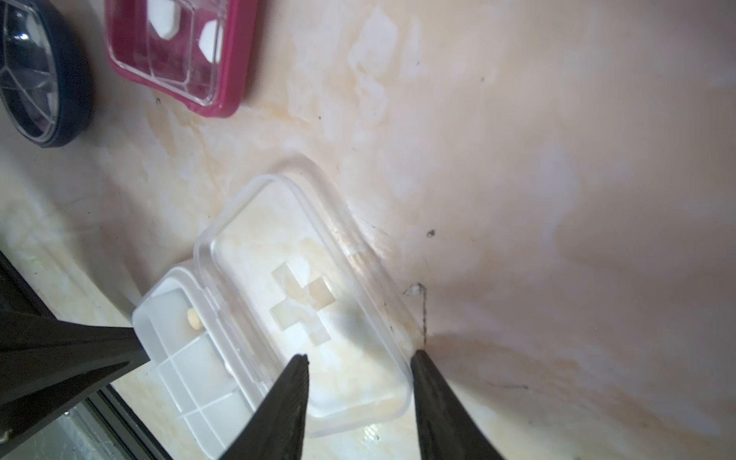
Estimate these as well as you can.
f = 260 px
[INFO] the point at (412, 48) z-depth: 80 mm
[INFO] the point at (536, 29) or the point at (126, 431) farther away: the point at (126, 431)
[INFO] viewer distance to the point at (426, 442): 83 mm
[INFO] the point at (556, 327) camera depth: 80 mm
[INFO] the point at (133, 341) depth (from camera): 150 mm
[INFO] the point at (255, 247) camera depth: 120 mm
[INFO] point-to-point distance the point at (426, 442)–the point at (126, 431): 270 mm
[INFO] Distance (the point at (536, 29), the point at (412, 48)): 33 mm
